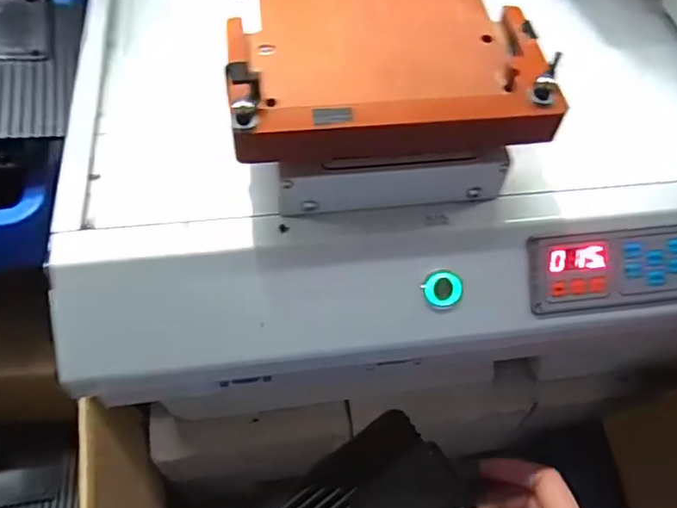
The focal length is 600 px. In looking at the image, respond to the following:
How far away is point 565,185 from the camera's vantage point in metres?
0.38

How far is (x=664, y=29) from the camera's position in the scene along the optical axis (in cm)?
41.4

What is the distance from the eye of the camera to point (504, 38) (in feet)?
1.05

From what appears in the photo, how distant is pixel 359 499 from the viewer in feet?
1.26

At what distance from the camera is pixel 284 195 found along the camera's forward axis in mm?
308

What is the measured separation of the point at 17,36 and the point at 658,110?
0.44 metres

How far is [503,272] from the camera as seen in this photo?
321 mm

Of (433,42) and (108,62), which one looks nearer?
(433,42)

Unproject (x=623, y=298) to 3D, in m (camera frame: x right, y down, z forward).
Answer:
(0.157, 0.024, 0.328)

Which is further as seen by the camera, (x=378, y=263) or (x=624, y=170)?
(x=624, y=170)

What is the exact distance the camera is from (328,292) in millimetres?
319

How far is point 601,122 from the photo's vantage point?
397 mm

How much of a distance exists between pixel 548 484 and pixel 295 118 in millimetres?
294

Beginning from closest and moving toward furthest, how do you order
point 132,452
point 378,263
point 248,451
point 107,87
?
point 378,263 → point 107,87 → point 132,452 → point 248,451

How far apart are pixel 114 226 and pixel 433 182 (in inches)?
6.66

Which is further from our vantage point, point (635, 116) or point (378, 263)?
point (635, 116)

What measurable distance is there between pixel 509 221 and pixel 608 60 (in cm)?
17.9

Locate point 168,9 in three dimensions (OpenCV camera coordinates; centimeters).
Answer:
(-11.8, -16.9, 40.8)

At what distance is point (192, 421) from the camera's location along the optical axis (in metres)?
0.58

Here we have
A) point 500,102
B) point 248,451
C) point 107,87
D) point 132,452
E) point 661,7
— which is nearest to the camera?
point 500,102

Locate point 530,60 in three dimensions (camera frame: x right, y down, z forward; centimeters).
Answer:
(9.6, -9.8, 29.5)

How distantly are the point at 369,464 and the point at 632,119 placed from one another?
0.29 metres
